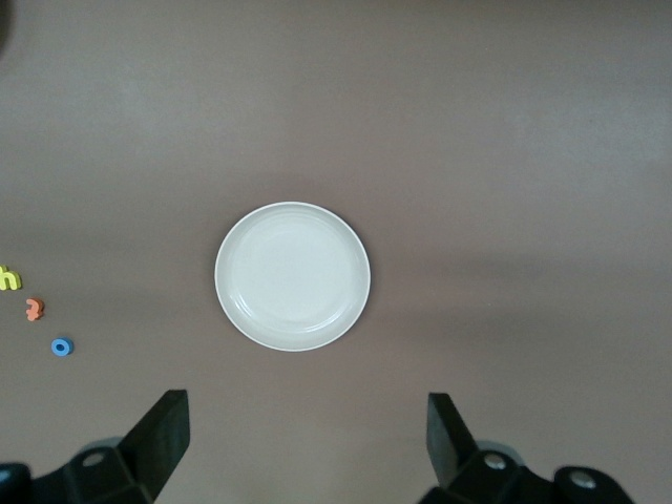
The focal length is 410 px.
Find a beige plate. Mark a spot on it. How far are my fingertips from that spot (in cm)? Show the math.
Where the fingertips would meet: pixel (312, 401), depth ≈ 16.4 cm
Beige plate: pixel (293, 275), depth ≈ 54.1 cm
Ahead = object depth − fingertip depth = 54.1 − 16.4 = 37.7 cm
Right of the fingertips ≈ -4.9 cm
Down from the fingertips ≈ -3.1 cm
Distance = √(ahead² + right² + down²) = √(37.7² + (-4.9)² + (-3.1)²) = 38.1 cm
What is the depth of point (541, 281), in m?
0.548
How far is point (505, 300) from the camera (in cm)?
55.3
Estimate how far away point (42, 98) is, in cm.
49.8
